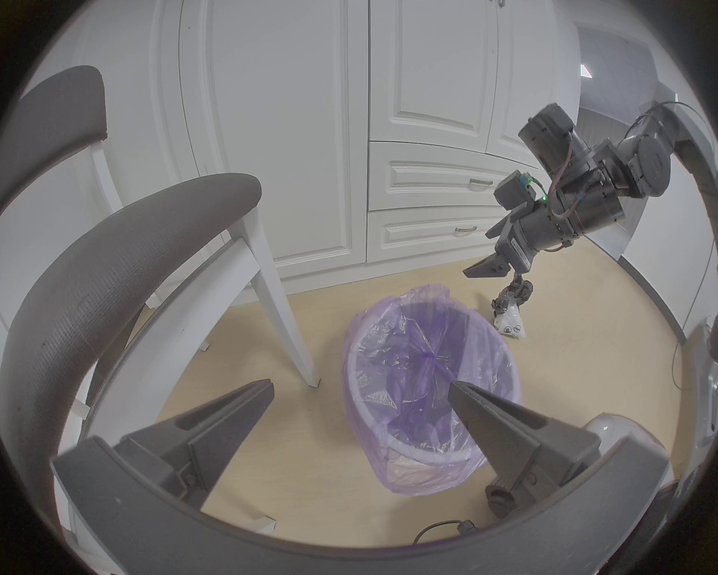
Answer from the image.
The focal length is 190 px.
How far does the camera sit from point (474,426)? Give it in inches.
2.6 inches.

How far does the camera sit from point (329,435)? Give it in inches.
13.7 inches.

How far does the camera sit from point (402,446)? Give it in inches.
6.1 inches.

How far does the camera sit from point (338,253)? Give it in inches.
23.2 inches.

